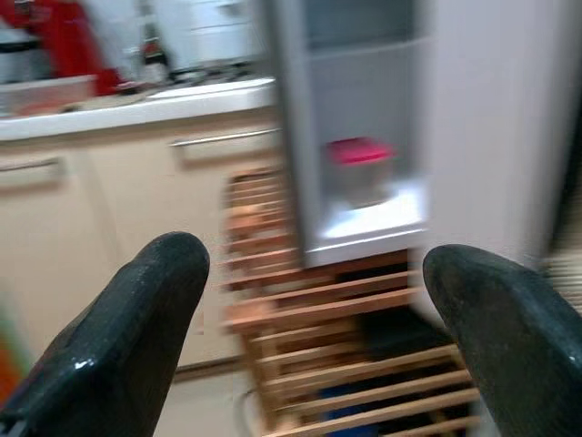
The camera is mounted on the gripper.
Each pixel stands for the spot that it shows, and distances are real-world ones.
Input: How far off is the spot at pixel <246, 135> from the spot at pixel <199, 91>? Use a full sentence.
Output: The spot at pixel <246, 135> lies at a distance from the spot at pixel <199, 91> of about 5.3 inches.
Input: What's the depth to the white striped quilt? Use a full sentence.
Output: I can't tell, because I don't see any white striped quilt.
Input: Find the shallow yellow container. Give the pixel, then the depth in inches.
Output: There isn't a shallow yellow container in this view.
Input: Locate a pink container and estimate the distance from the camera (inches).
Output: <359, 151>, 17.4 inches
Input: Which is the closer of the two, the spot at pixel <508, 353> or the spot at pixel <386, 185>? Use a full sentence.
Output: Out of the spot at pixel <508, 353> and the spot at pixel <386, 185>, closest to the camera is the spot at pixel <508, 353>.
